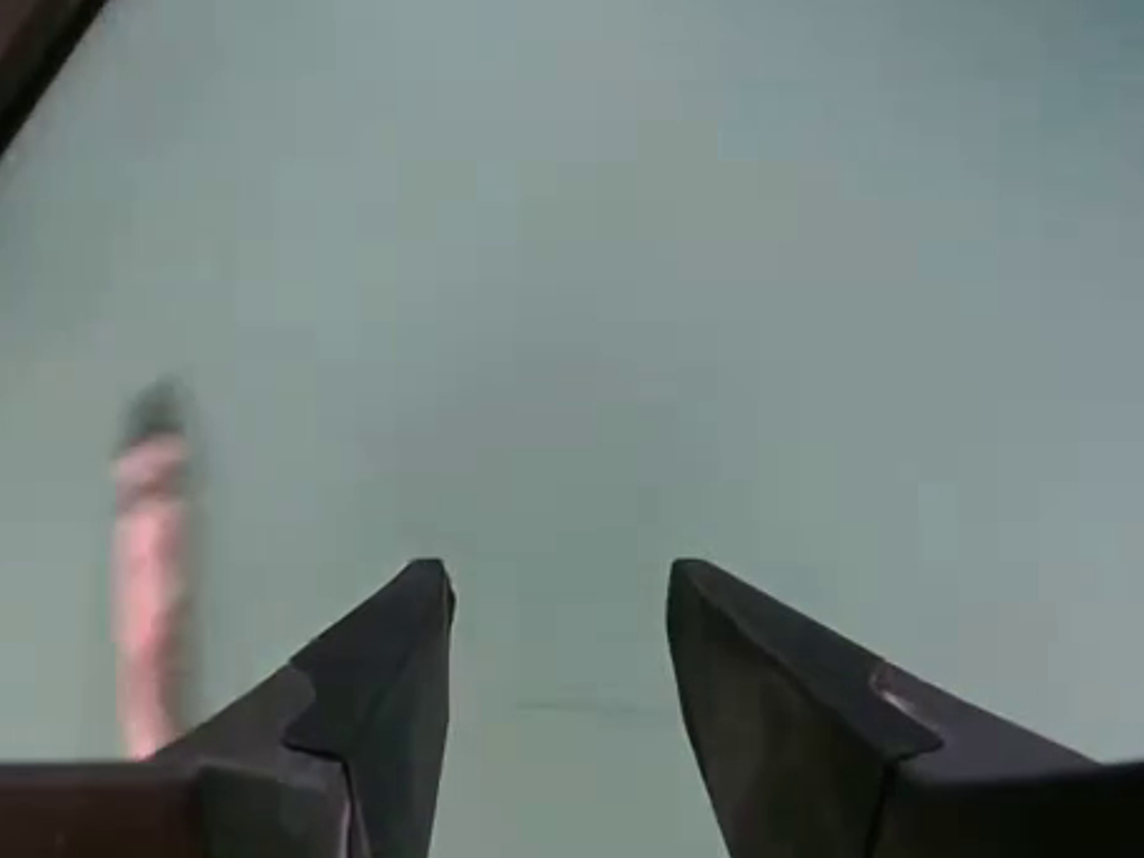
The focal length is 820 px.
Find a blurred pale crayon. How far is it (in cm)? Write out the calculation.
Pixel: (146, 565)
Opposite edges: (114, 570), (181, 570)
Size in pixels = 181 - 114 = 67 px
Real size ~ 1.4 cm
Distance from the camera = focal length * real size / size in pixels = 820 * 1.4 / 67 = 17.1 cm
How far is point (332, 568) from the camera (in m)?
0.17
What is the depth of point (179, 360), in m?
0.17
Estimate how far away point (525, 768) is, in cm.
17.3
